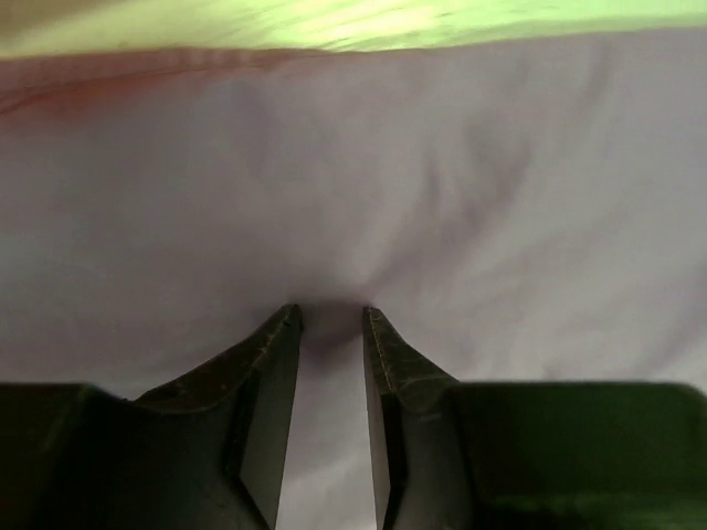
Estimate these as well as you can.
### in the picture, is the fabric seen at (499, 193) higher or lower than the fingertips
The fabric seen at (499, 193) is higher in the picture.

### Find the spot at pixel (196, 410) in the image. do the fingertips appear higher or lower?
In the image, the fingertips appear higher than the spot at pixel (196, 410).

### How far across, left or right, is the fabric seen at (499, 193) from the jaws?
Roughly 58 mm to the right for the fabric seen at (499, 193).

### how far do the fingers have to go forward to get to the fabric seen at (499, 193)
About 33 mm along the axis.

